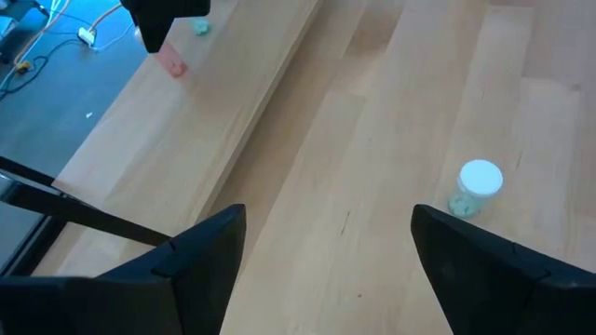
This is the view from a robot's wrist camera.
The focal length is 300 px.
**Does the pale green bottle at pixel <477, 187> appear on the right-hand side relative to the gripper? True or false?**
true

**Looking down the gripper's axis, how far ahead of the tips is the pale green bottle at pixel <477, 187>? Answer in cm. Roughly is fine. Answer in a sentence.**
The remaining forward travel before the fingers are even with the pale green bottle at pixel <477, 187> is 9 centimetres.

